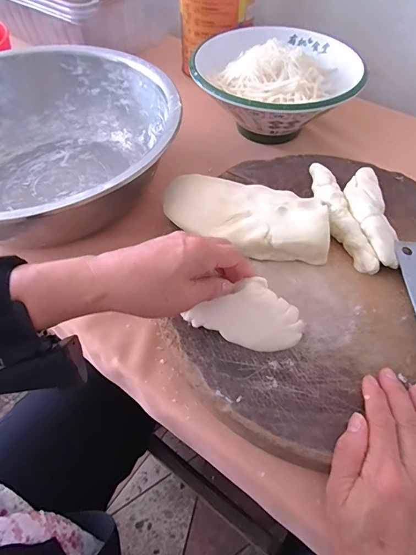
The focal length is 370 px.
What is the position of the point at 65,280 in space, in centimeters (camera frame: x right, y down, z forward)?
(-9.6, 0.2, 25.1)

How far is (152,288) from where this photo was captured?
0.853 feet

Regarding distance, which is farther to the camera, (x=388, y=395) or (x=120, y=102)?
(x=120, y=102)

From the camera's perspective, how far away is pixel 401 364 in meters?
0.312

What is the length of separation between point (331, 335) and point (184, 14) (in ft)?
1.881

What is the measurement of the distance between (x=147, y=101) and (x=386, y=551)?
1.740 ft

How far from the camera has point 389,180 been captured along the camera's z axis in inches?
17.62

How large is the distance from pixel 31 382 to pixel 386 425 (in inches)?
10.22

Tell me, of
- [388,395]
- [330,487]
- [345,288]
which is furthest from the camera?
[345,288]

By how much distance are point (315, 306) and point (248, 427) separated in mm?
126

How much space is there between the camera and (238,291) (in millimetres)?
320

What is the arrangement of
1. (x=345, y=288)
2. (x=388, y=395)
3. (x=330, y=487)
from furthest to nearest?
1. (x=345, y=288)
2. (x=388, y=395)
3. (x=330, y=487)

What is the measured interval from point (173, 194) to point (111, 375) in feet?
0.669

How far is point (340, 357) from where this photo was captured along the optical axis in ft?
1.040

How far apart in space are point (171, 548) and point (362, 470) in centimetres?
79.1

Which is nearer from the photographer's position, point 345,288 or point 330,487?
point 330,487

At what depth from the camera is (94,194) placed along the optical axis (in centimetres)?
34.6

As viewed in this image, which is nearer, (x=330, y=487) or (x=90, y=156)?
(x=330, y=487)

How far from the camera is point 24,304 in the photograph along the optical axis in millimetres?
245

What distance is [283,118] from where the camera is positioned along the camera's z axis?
0.468 m

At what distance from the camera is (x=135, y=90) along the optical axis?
0.514 m

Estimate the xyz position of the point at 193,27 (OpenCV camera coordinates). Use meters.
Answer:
(-0.023, -0.410, 0.611)

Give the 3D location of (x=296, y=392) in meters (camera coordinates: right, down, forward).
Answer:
(0.071, 0.093, 0.300)
